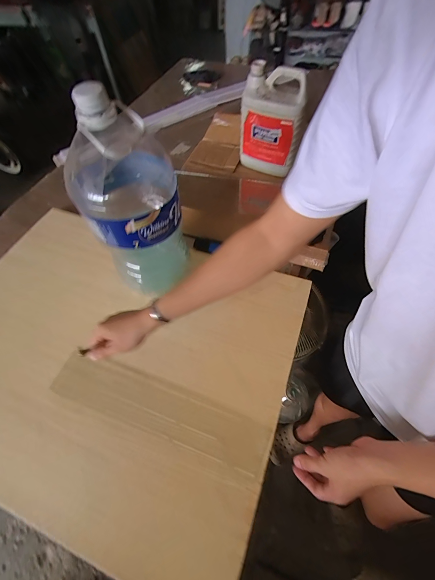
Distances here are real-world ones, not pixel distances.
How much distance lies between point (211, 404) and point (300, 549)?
2.868ft

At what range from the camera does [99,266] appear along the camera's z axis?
0.726 metres

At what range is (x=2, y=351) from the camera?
0.605 m

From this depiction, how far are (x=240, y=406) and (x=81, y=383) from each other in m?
0.324

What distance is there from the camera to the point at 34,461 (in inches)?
19.39

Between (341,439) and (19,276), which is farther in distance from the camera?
(341,439)

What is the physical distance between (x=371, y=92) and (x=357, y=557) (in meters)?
1.323

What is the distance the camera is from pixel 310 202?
11.68 inches

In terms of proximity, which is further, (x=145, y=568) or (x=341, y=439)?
(x=341, y=439)

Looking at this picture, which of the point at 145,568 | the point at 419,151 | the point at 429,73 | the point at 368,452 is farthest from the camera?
the point at 145,568

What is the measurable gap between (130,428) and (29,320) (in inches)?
14.27

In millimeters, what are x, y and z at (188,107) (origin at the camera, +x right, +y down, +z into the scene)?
(-120, -741, 1093)

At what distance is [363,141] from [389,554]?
129.0cm

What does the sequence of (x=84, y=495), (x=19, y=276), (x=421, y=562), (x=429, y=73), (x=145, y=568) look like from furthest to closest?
(x=421, y=562) > (x=19, y=276) > (x=84, y=495) > (x=145, y=568) > (x=429, y=73)

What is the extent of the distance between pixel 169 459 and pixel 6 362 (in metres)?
0.424

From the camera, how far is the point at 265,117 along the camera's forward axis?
721 millimetres

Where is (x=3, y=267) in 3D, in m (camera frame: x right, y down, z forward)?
(-0.552, -0.059, 0.694)

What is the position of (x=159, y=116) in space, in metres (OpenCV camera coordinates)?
(-0.224, -0.666, 1.031)

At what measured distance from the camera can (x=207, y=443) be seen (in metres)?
0.490

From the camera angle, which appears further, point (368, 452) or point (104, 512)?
point (104, 512)

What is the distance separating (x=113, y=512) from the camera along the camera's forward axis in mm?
431

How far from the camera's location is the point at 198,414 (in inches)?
20.30

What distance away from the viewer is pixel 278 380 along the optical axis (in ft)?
1.740
